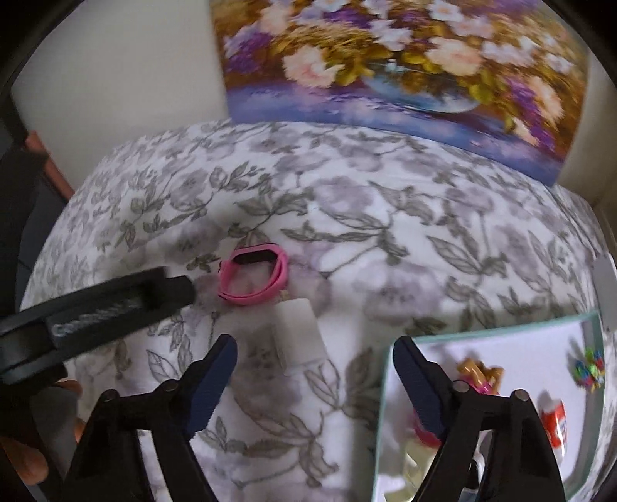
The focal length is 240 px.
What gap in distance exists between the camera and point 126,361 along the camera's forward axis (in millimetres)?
175

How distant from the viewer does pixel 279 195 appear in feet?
0.748

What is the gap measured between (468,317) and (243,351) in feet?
0.622

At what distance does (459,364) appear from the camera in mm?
128

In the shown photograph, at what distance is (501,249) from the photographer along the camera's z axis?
0.632ft

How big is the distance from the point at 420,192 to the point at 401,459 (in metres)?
0.256

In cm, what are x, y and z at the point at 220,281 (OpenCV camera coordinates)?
(-7.8, 0.8, 19.2)

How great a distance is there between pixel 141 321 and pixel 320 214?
188 mm

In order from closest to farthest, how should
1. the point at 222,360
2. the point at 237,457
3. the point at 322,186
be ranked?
1. the point at 222,360
2. the point at 237,457
3. the point at 322,186

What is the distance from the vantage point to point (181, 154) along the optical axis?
32.4 centimetres

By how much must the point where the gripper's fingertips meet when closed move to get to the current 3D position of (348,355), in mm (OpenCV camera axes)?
(25, 25, 39)

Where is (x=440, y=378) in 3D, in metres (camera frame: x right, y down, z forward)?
(0.049, 0.040, 0.075)

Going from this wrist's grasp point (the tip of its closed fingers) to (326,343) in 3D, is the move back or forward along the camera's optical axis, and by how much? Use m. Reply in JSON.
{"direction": "forward", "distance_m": 0.045}

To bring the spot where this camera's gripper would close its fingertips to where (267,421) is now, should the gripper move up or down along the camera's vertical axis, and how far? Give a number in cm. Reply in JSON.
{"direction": "down", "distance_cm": 7.5}

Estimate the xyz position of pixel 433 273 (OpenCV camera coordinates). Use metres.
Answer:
(0.105, 0.001, 0.188)

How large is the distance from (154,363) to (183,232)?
13.8 centimetres

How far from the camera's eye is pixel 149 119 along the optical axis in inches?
15.10

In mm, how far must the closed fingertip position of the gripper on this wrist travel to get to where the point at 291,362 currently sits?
22

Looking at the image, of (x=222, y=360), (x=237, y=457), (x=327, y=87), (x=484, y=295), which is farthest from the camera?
(x=327, y=87)

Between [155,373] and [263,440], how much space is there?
116 mm

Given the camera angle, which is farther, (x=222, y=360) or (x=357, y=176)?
(x=357, y=176)

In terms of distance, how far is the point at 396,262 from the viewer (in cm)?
19.6

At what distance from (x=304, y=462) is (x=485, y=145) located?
43.8 cm

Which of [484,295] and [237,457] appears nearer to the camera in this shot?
[237,457]

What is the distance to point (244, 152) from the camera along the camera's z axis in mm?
297

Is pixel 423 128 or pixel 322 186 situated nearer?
pixel 322 186

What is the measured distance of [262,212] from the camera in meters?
0.230
